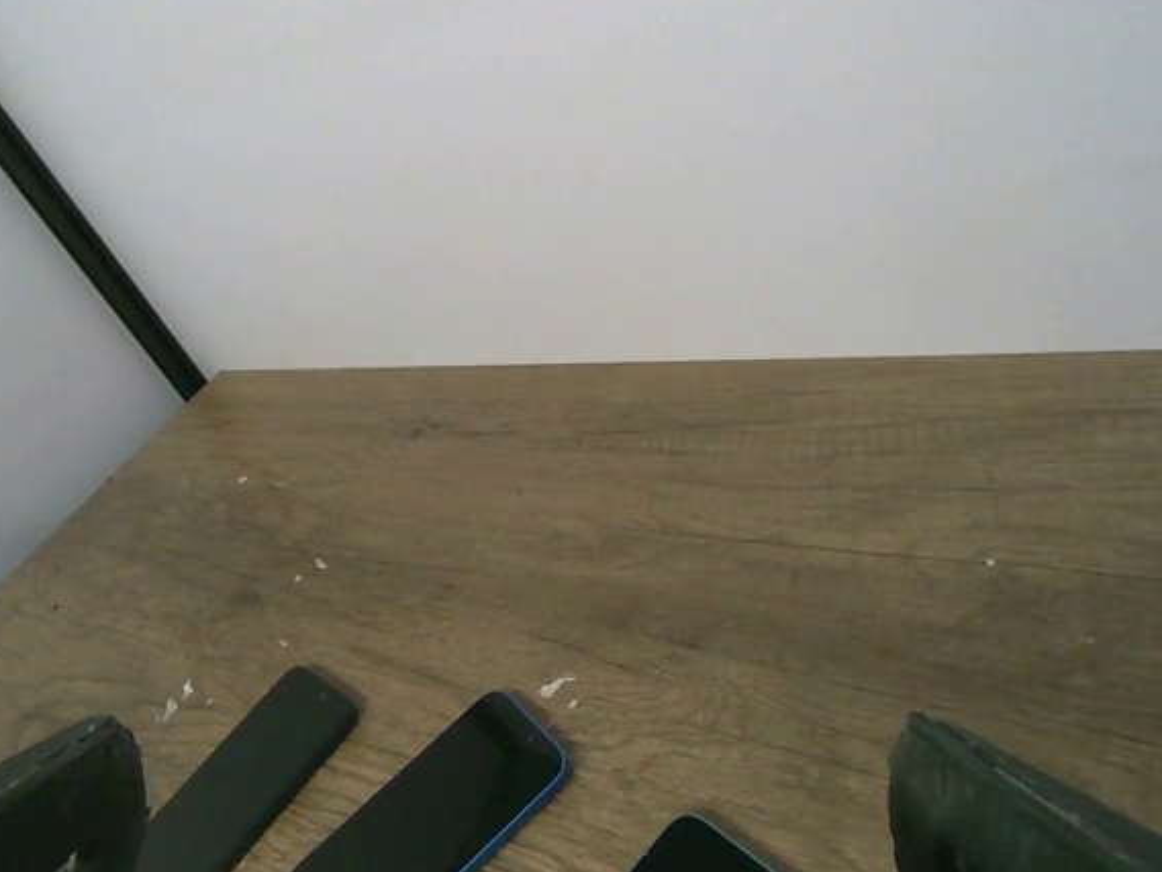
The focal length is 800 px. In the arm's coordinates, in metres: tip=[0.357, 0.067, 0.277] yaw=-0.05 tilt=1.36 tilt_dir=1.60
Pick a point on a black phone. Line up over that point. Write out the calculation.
Black phone: at (256, 770)
Going straight down, the gripper lands: below the image
Error right in the image ≈ -0.254 m
Error up in the image ≈ 0.200 m
Image right, in the arm's axes = (cos(yaw), sin(yaw)) = (cos(-0.05), sin(-0.05)) = (0.999, -0.050)
Image up, in the arm's axes = (-sin(yaw), cos(yaw)) = (0.050, 0.999)
Move = error right × image right + error up × image up = -0.254 × (0.999, -0.050) + 0.200 × (0.050, 0.999) = (-0.244, 0.212) m
New position = tip + move = (0.357, 0.067) + (-0.244, 0.212) = (0.113, 0.279) m
Distance to move = √((-0.244)² + 0.212²) = 0.323 m
Lined up before the move (within 0.02 m)? 0.323 ≥ 0.02, so no
